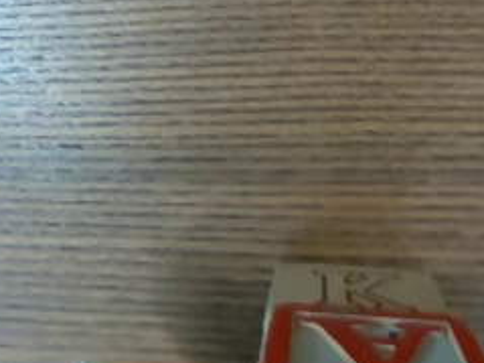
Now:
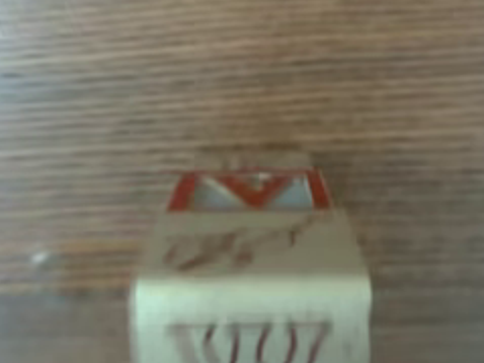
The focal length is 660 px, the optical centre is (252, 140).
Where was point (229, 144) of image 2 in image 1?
[339, 256]
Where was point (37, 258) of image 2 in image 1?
out of view
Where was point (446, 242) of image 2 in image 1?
out of view
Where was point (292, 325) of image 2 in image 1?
out of view
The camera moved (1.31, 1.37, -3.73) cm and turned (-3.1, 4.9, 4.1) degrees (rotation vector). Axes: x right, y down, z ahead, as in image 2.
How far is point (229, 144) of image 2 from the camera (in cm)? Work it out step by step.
Same point in image 1: (339, 256)
Lens distortion: small
Without the rotation = (339, 256) rotated by (3.1, -4.9, -4.1) degrees = (288, 214)
Parallax in y = 214 - 144 = 70 px
Pixels from centre = 214 - 140 = 74 px
Depth = (focal length · move down - pixels from centre · move ahead) / parallax = (660 · 1.37 - 74 · (-3.73)) / 70 = (904.2 - (-276.02)) / 70 = 1180.22 / 70 = 16.9 cm
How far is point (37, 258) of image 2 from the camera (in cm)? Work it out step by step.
Same point in image 1: out of view, so can't triangulate
Depth ≈ 17.9 cm
